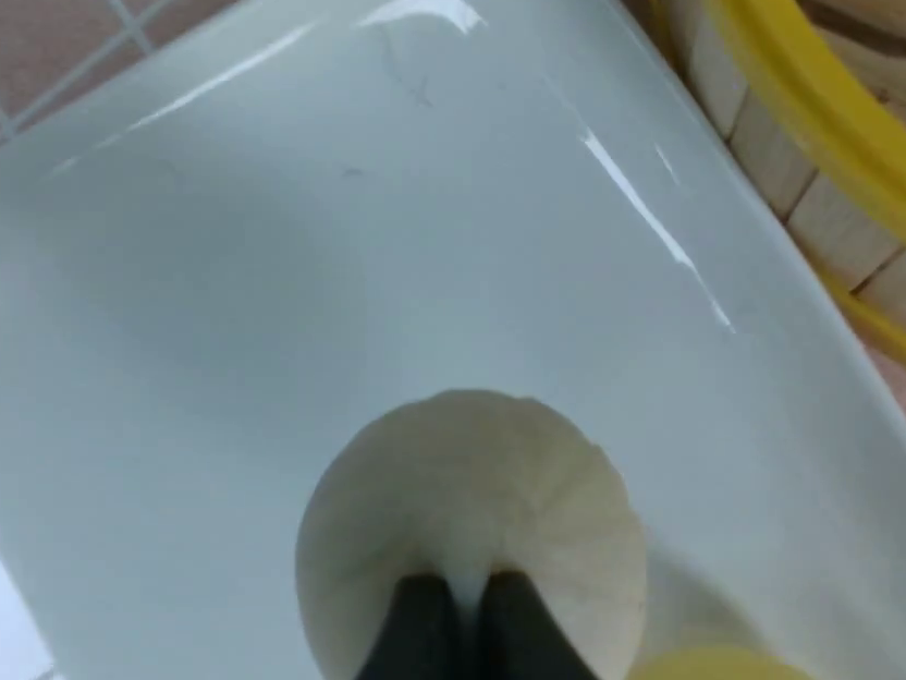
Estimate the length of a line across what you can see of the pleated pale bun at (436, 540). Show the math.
Physical size ≈ 4.5 cm
Opposite edges: (298, 543), (643, 538)
Apparent size = √((643 - 298)² + (543 - 538)²) = 345 px
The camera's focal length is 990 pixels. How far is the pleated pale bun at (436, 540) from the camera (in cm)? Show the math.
Distance = focal length · physical size / apparent size = 990 · 4.5 / 345 = 12.9 cm
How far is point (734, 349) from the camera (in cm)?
21.2
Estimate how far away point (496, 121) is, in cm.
23.5
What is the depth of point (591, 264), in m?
0.223
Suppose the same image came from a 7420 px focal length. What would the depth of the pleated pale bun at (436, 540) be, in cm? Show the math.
Distance = focal length · physical size / apparent size = 7420 · 4.5 / 345 = 96.8 cm
